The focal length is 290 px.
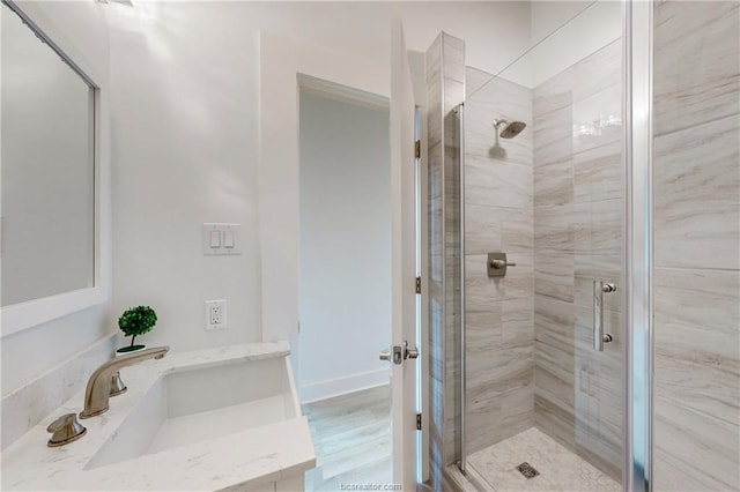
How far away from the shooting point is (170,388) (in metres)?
1.01

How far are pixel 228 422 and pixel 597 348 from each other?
4.90 feet

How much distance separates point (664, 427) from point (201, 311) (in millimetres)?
1414

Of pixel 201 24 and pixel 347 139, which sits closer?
pixel 201 24

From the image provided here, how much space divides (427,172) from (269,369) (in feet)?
3.56

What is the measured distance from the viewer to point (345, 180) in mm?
2494

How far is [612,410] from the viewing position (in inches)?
48.6

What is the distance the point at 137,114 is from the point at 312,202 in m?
1.36

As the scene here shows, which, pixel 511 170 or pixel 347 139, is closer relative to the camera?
pixel 511 170

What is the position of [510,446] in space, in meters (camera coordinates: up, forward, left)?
(-1.03, 1.51, -0.72)

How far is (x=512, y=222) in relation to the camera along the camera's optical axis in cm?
152

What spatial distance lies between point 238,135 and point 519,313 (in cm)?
161

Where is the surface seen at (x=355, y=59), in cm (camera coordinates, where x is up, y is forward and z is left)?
(89, 139, 7)

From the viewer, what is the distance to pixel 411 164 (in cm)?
113

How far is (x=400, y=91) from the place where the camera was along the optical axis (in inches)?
37.0

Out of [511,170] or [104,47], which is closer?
[104,47]

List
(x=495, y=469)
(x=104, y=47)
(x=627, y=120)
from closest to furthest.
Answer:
(x=627, y=120), (x=104, y=47), (x=495, y=469)

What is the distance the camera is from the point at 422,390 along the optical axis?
1354mm

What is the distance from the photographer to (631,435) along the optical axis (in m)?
0.71

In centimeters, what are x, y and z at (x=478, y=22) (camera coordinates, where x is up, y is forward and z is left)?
(128, 168, -62)

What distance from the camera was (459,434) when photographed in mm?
1377

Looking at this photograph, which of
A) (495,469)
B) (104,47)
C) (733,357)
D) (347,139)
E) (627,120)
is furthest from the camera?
(347,139)

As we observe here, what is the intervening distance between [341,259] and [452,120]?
1.48m
